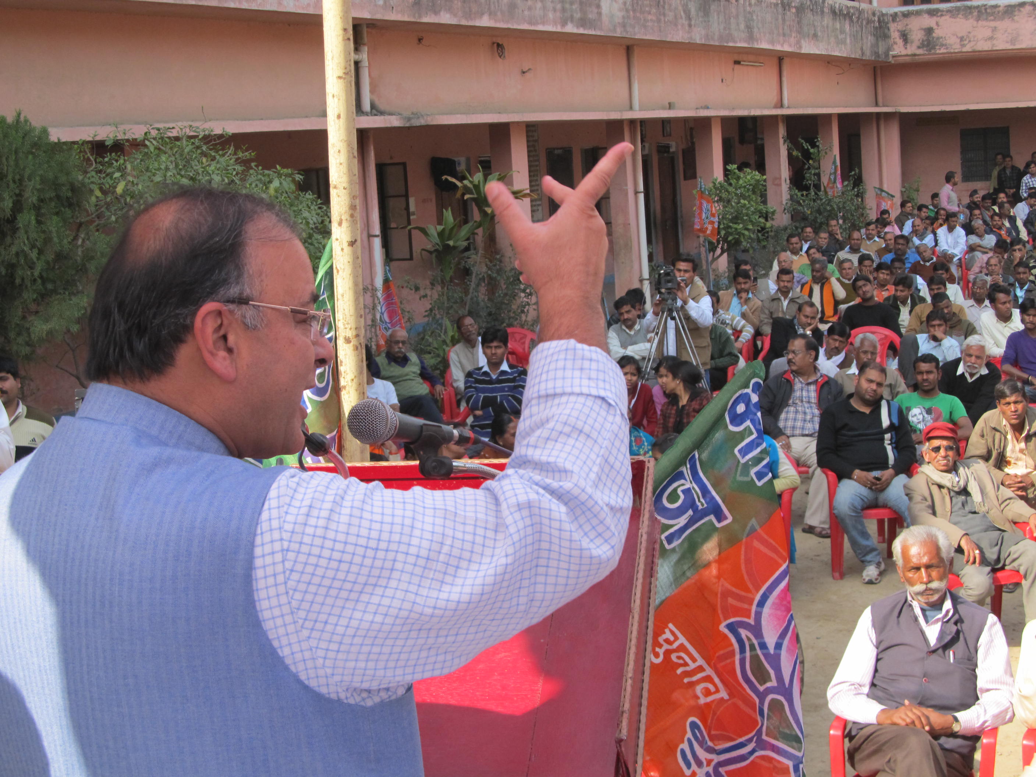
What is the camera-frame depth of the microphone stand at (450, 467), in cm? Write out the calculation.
Edge pixels: (428, 424), (488, 479)
Physical size parallel to the image plane ≈ 13.3 cm
Size in pixels = sqrt((488 - 428)^2 + (479 - 424)^2) = 81 px
Focal length ≈ 1020 px
Depth = focal length * physical size / size in pixels = 1020 * 13.3 / 81 = 167.5 cm
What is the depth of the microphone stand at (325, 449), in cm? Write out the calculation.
Edge pixels: (301, 426), (348, 478)
Physical size parallel to the image plane ≈ 11.1 cm
Size in pixels = sqrt((348 - 301)^2 + (478 - 426)^2) = 70 px
Depth = focal length * physical size / size in pixels = 1020 * 11.1 / 70 = 161.7 cm
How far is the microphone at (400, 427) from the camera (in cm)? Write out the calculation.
Edge pixels: (356, 438), (483, 439)
Physical size parallel to the image plane ≈ 22.5 cm
Size in pixels = sqrt((483 - 356)^2 + (439 - 438)^2) = 127 px
Depth = focal length * physical size / size in pixels = 1020 * 22.5 / 127 = 180.7 cm
